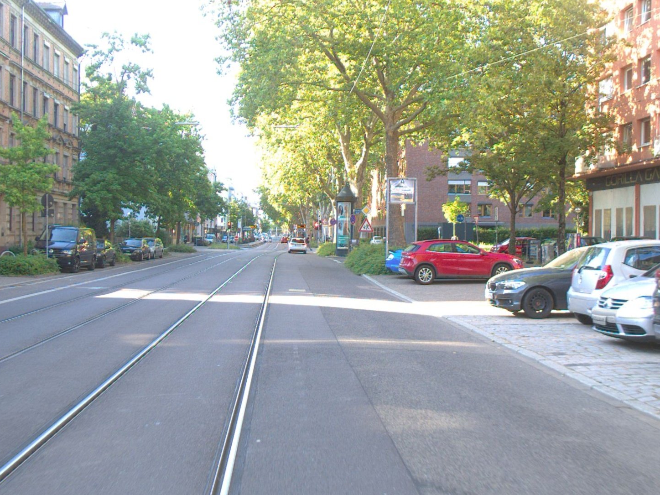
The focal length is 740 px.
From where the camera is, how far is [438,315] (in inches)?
639

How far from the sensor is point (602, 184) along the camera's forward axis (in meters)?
41.2

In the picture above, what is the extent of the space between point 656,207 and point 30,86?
36386mm

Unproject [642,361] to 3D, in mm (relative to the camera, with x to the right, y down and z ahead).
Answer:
(4039, 1397, 9726)

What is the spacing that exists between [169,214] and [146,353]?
5082 centimetres

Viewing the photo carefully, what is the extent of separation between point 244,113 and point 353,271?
377 inches

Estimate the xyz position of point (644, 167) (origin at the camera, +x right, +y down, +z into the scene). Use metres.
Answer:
(15.05, -3.66, 35.86)

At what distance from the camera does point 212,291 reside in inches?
787

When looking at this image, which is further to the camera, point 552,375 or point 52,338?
point 52,338

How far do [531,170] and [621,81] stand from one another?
6553 mm

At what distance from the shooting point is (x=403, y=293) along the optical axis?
22397mm

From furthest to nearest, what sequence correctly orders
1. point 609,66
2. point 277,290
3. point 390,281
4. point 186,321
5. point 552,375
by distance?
point 609,66
point 390,281
point 277,290
point 186,321
point 552,375

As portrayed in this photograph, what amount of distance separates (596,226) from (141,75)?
28.8 meters

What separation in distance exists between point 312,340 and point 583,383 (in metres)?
3.96

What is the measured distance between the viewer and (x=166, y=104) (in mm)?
59929

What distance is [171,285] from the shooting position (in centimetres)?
2234

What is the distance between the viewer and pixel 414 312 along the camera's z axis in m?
16.4

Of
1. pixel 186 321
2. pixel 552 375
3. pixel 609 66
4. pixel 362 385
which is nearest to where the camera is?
pixel 362 385

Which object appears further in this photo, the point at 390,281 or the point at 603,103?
the point at 603,103

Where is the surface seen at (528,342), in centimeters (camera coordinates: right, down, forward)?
(311, 142, 1172)

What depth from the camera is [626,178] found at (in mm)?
37156

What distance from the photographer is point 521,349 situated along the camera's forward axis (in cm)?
1114

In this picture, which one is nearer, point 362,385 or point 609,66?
point 362,385
